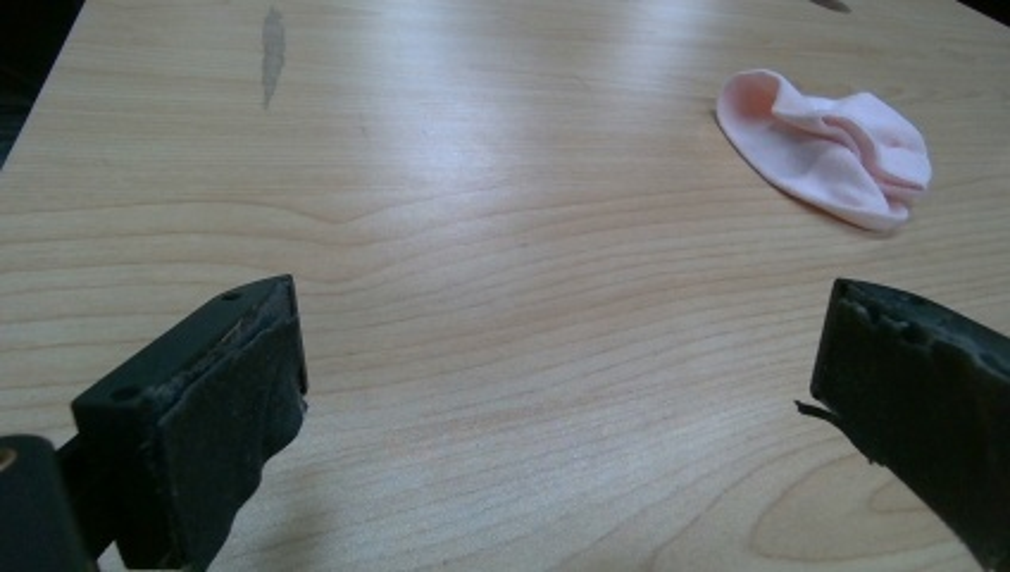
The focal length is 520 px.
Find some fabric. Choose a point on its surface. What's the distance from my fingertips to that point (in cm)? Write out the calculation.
Where the fingertips would meet: at (549, 320), depth ≈ 11.4 cm
Fabric: at (837, 148), depth ≈ 22.6 cm
Forward = object depth - fingertip depth = 22.6 - 11.4 = 11.2 cm
Right of the fingertips ≈ 13.7 cm
Down from the fingertips ≈ -6.8 cm
Distance = √(forward² + right² + down²) = √(11.2² + 13.7² + (-6.8)²) = 19.0 cm
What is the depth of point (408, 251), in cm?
15.8
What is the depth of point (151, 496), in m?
0.06
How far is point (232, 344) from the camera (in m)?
0.07
